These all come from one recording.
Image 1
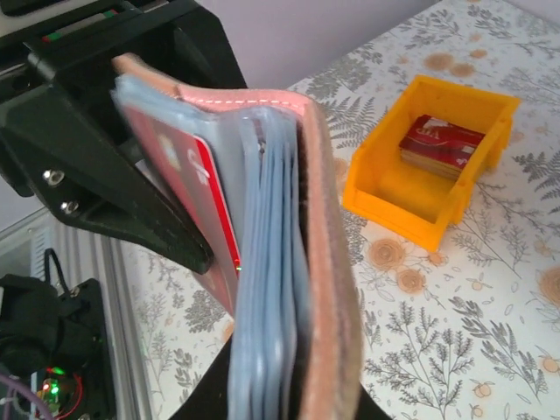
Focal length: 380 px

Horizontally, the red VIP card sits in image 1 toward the left.
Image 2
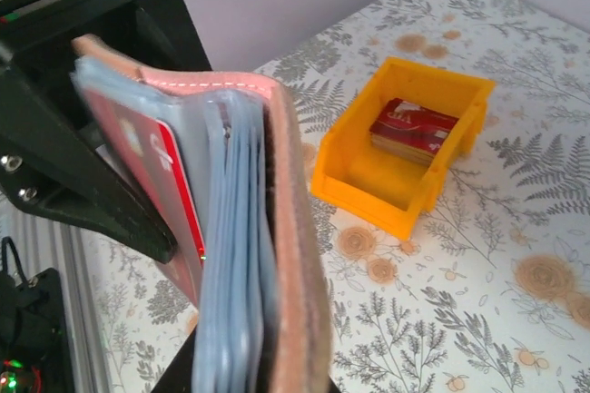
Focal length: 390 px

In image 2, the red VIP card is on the left.
